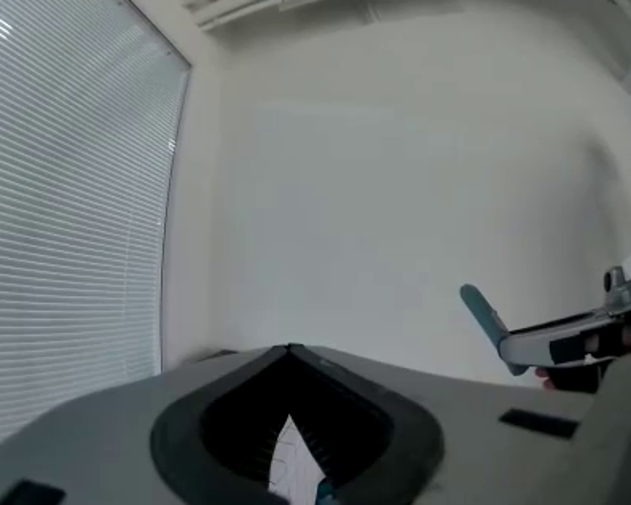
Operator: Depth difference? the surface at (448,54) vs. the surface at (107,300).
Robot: ~36.3 centimeters
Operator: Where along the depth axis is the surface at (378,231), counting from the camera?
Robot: ~98.4 centimeters
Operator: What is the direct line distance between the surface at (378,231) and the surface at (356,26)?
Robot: ~130.3 centimeters
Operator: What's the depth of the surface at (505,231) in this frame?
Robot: ~87.3 centimeters
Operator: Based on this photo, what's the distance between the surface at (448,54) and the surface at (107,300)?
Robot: ~191.8 centimeters
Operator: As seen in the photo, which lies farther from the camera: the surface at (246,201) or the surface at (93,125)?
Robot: the surface at (246,201)
